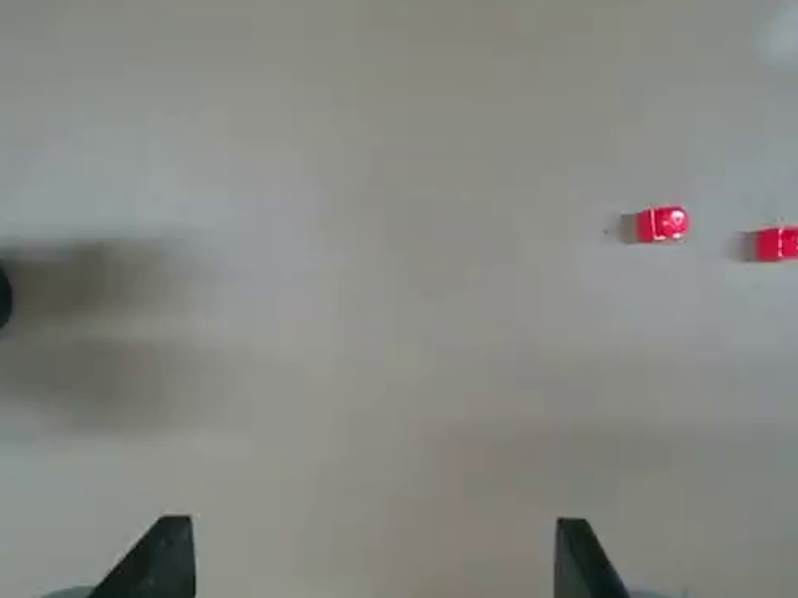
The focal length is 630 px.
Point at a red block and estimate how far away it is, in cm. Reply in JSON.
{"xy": [665, 222], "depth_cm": 61.1}
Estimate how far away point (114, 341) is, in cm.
63.0
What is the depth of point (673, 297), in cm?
64.9
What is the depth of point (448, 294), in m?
0.640
